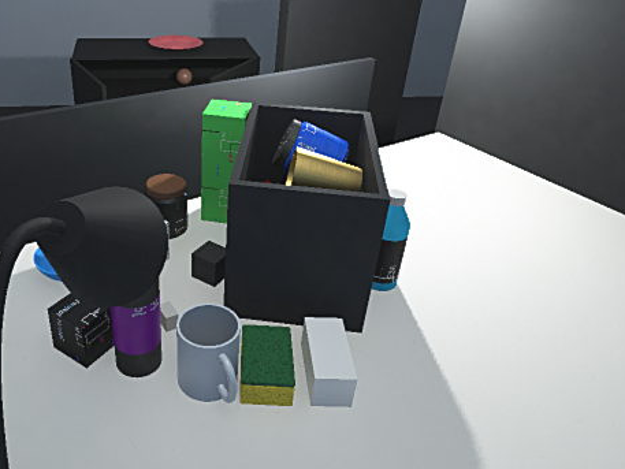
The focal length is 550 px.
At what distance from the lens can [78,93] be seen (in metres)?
1.91

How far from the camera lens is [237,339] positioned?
0.65 metres

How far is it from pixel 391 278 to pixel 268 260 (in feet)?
0.76

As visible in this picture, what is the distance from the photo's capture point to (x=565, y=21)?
3.865 ft

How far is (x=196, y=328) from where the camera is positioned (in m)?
0.70

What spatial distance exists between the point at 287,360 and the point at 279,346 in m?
0.02

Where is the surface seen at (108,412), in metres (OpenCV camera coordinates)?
(-0.242, 0.212, 0.639)

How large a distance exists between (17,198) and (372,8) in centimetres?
143.5

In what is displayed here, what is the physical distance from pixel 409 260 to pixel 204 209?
371 mm

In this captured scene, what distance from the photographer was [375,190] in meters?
0.74

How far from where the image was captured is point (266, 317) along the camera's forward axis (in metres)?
0.80

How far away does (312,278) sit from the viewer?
2.506 ft

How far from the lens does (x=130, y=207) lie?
0.43 metres

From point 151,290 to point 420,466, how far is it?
358mm

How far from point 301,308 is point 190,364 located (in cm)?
20.1

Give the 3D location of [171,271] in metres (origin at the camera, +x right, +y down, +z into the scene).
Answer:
(-0.228, 0.061, 0.874)

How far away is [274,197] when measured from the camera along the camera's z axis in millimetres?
695

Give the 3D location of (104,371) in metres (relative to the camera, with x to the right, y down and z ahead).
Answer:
(-0.266, 0.177, 0.688)
